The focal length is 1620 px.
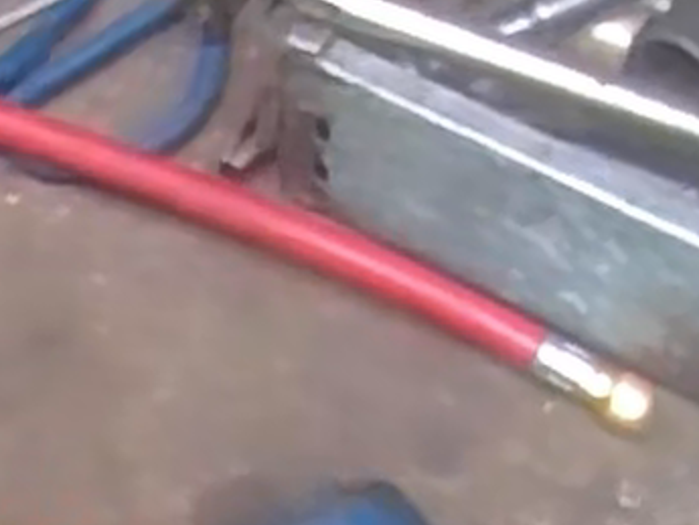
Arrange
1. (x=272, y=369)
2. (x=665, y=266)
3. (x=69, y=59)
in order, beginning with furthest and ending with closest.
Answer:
(x=69, y=59), (x=272, y=369), (x=665, y=266)

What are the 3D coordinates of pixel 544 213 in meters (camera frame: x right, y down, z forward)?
(0.058, -0.015, 0.486)

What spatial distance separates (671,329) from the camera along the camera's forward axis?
0.500 metres

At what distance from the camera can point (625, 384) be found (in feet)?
1.656

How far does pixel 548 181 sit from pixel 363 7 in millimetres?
77

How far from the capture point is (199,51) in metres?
0.585

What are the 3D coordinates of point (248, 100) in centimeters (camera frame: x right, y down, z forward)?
(-3.5, -5.6, 56.3)

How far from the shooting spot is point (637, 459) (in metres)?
0.511

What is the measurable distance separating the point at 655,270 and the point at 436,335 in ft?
0.266

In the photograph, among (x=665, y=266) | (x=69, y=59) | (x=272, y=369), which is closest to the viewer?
(x=665, y=266)

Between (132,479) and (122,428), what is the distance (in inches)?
0.68

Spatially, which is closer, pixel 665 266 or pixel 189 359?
pixel 665 266

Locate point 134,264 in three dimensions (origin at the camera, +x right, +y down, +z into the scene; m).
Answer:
(-0.073, 0.001, 0.553)

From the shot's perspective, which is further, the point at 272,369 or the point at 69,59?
the point at 69,59

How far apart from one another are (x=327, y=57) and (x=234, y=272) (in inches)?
3.74

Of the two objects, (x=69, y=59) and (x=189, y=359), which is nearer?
(x=189, y=359)

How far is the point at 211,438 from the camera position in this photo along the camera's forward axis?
51.2 centimetres

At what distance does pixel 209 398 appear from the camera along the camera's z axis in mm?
519

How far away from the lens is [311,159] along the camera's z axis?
0.531 meters

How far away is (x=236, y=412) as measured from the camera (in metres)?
0.517

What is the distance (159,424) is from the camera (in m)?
0.513

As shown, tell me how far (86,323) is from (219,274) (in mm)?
48

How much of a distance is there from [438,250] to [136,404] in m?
0.110
